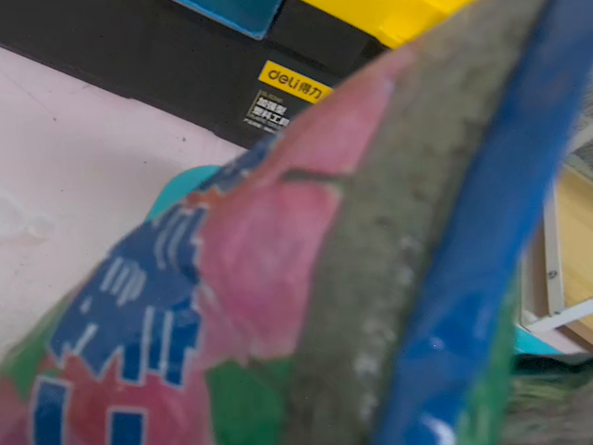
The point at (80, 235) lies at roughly 257mm from the camera.
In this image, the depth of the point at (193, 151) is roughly 337mm.
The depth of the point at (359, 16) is 262mm.
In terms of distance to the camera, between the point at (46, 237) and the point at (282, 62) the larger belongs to the point at (282, 62).
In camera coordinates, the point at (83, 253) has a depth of 252mm.
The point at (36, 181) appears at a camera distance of 259mm.
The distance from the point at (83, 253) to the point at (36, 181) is 57mm.
